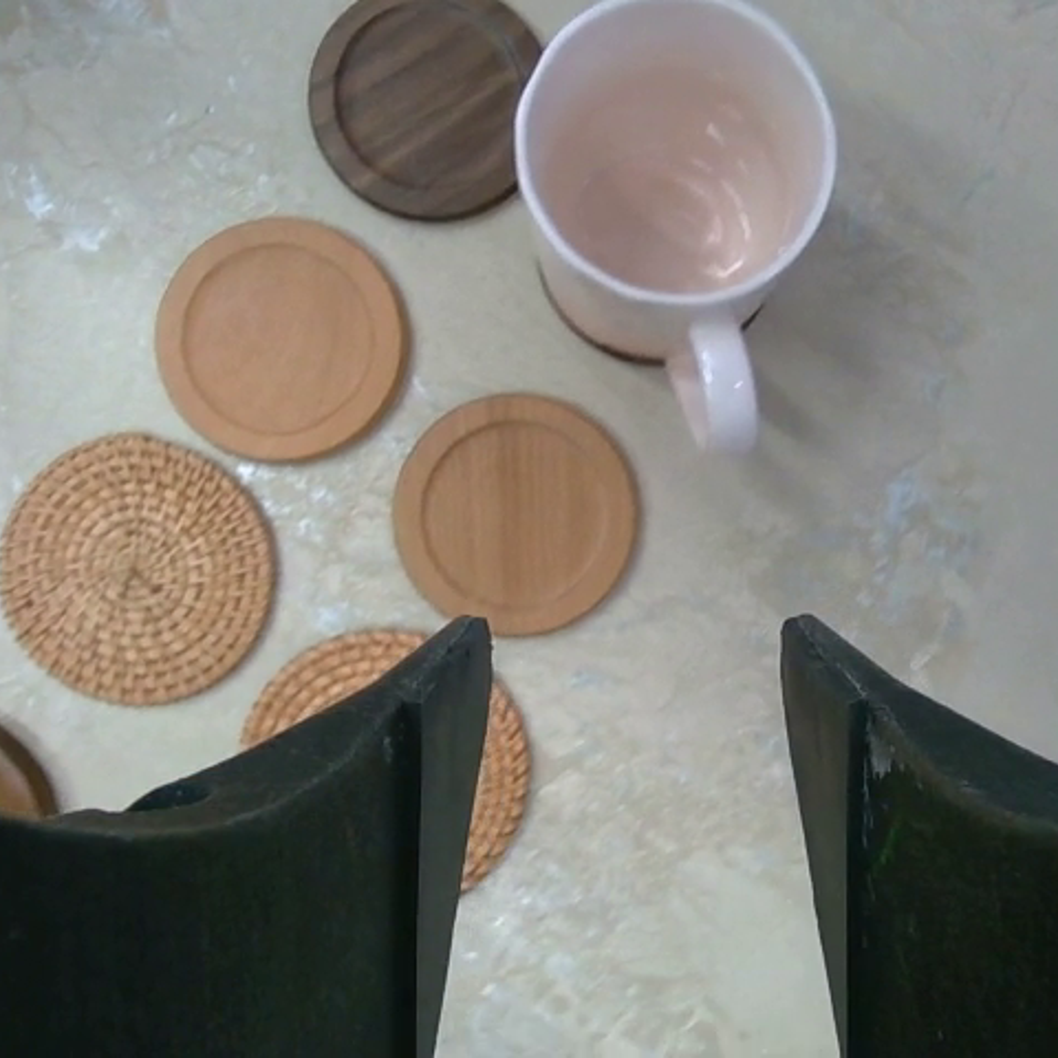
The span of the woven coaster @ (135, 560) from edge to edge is 10.0 cm.
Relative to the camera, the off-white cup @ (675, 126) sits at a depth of 29.6 cm.
